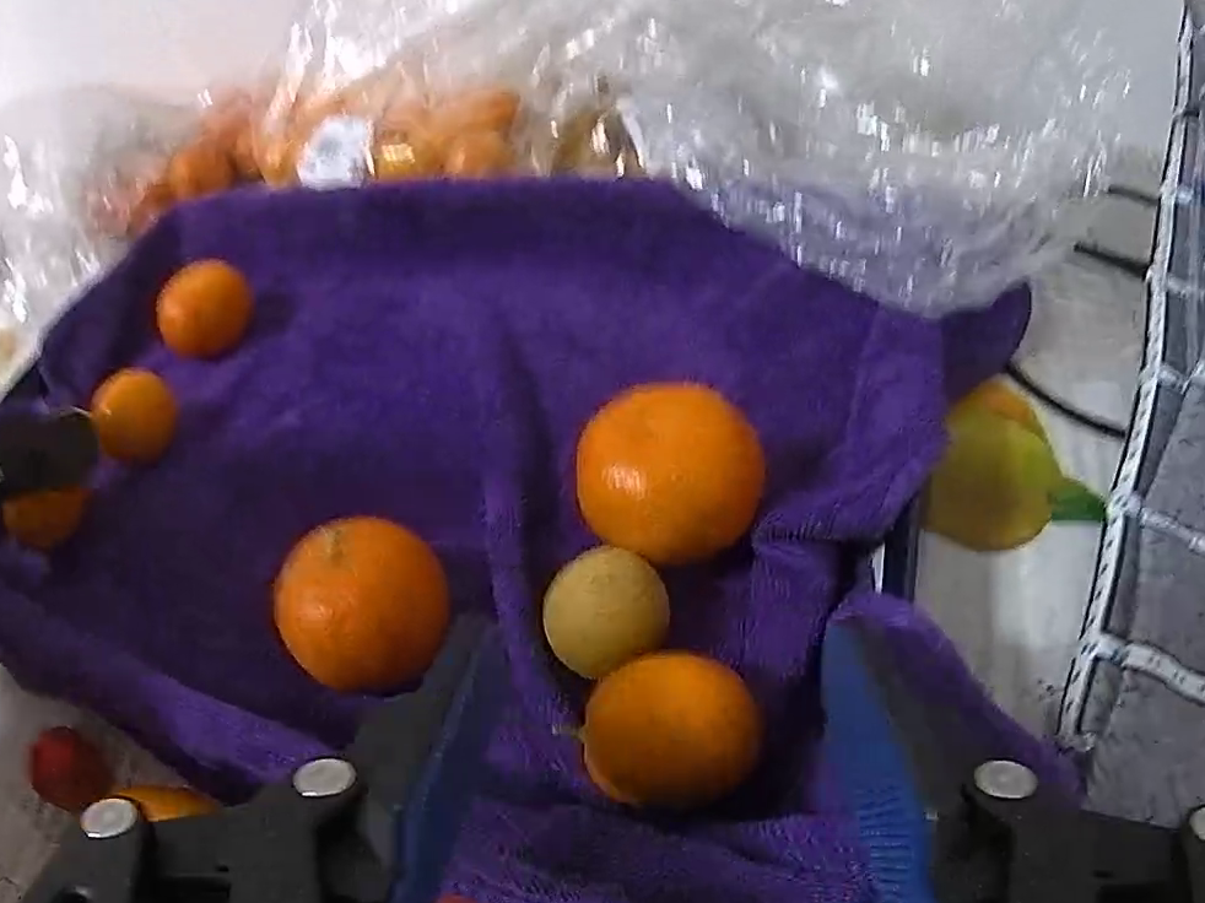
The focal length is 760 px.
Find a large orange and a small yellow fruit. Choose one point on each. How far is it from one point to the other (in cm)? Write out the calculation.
Large orange: at (673, 731), depth ≈ 12.6 cm
Small yellow fruit: at (604, 610), depth ≈ 15.1 cm
Offset across the image ≈ 2.2 cm
Depth offset = 15.1 − 12.6 = 2.5 cm
Total distance = √(offset across the image² + depth offset²) = √(2.2² + 2.5²) = 3.3 cm
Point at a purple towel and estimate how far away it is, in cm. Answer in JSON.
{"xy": [435, 344], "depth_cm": 24.9}
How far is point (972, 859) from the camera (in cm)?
6.5
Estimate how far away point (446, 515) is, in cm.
19.7
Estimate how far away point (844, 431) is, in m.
0.182
